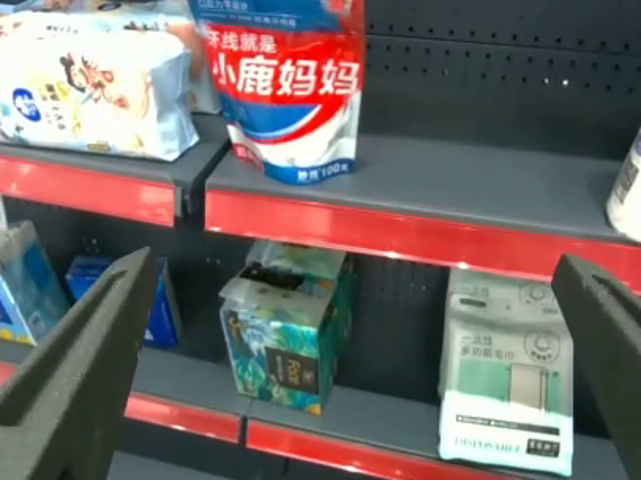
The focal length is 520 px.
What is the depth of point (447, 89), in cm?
65.1
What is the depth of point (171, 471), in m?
1.014
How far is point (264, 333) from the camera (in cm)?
65.5
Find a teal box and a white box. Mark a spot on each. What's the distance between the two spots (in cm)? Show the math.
Teal box: at (281, 322), depth ≈ 63.4 cm
White box: at (507, 387), depth ≈ 70.3 cm
Gap across the image ≈ 31.3 cm
Depth gap = 70.3 - 63.4 = 6.9 cm
Total distance = √(gap across the image² + depth gap²) = √(31.3² + 6.9²) = 32.1 cm
